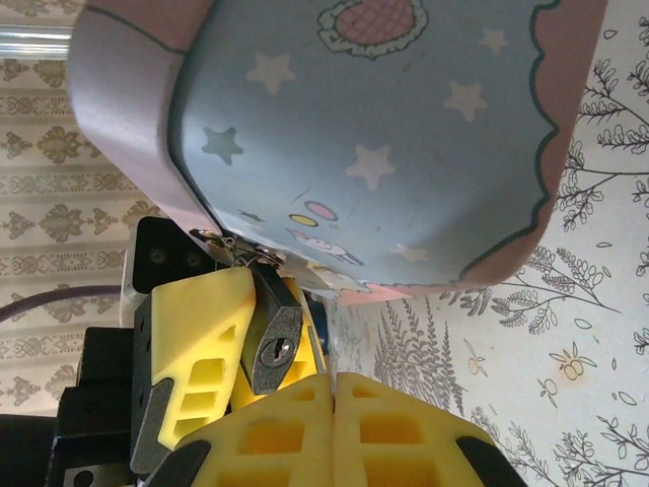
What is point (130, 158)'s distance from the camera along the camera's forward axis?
0.068 meters

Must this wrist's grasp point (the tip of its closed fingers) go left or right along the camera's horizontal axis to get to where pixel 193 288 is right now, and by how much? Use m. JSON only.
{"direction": "left", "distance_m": 0.044}

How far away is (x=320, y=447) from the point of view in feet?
0.200

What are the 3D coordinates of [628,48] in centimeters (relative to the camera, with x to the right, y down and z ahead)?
(8.2, -5.3, 10.7)

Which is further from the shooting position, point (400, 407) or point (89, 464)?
point (89, 464)

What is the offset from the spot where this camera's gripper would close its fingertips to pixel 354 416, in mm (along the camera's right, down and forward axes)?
(4, -5, -23)

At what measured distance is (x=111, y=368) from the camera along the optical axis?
159 mm

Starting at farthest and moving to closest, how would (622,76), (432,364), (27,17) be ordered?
(27,17) → (432,364) → (622,76)

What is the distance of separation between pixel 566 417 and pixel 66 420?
18.0cm

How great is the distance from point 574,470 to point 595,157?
105 millimetres

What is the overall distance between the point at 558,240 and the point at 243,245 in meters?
0.106

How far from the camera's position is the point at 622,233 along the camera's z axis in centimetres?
11.2

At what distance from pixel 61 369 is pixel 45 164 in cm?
36.3

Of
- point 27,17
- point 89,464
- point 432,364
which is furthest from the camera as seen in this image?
point 27,17

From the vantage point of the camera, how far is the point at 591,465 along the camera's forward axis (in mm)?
128

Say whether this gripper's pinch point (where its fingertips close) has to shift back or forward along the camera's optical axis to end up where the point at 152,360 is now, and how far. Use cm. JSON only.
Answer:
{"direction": "forward", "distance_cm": 2.5}

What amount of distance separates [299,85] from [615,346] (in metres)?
0.120

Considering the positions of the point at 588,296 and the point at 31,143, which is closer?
the point at 588,296

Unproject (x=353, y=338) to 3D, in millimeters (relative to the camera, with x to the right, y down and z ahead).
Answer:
(28, 102, 426)

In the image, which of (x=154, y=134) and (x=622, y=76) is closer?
(x=154, y=134)

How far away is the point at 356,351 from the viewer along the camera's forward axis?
0.415 m

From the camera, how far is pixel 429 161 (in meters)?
0.060

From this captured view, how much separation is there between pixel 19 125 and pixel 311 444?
2.851ft

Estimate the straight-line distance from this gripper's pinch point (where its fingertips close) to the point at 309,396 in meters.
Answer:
0.015

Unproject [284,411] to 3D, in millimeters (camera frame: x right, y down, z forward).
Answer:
(-8, 31, 73)

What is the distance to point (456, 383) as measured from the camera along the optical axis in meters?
0.212

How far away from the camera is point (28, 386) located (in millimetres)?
670
